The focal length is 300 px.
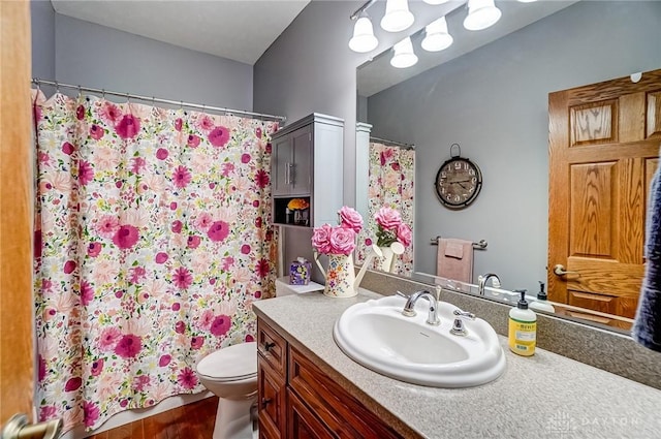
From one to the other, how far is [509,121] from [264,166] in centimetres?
161

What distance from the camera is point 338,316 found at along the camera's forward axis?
118 cm

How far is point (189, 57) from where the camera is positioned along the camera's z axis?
258cm

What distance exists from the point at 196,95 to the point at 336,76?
1.50 meters

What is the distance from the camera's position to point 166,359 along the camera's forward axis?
1902 mm

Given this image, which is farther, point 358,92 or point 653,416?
point 358,92

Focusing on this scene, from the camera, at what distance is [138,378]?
72.3 inches

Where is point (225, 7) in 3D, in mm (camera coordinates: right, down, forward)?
(-714, -1441, 2033)

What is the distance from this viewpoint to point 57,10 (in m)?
2.08

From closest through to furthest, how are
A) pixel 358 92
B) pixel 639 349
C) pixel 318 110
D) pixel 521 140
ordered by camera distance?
1. pixel 639 349
2. pixel 521 140
3. pixel 358 92
4. pixel 318 110

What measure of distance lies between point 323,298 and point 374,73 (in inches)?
45.1

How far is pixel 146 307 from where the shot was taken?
71.8 inches

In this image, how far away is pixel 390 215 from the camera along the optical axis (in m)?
1.43

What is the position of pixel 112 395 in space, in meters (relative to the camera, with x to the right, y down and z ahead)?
(-1.28, 1.03, 1.75)

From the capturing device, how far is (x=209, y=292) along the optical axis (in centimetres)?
203

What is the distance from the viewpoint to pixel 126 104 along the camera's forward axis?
176cm

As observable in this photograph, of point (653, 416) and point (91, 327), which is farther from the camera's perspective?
point (91, 327)

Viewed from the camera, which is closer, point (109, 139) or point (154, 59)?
point (109, 139)

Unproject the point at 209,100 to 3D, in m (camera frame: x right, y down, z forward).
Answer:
(-1.09, -1.07, 2.69)

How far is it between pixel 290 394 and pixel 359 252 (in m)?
0.80

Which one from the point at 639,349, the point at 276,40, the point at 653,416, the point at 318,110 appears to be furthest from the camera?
the point at 276,40

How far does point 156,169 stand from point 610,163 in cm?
211

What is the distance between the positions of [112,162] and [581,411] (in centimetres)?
222
